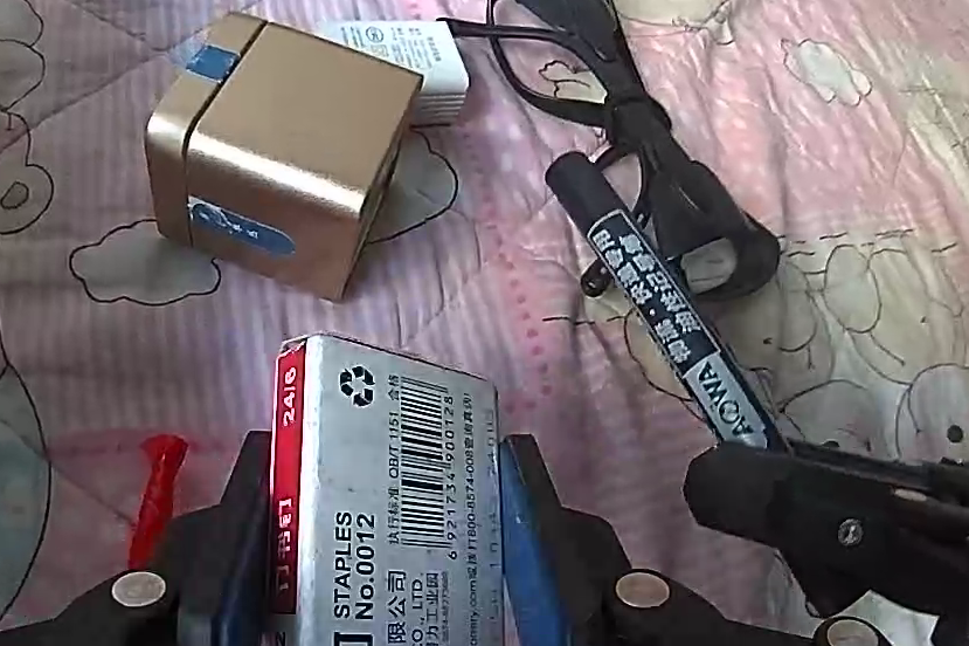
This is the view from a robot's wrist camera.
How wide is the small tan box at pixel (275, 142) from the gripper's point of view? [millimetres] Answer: approximately 54 millimetres
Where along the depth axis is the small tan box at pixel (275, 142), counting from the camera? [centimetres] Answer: approximately 15.2 centimetres
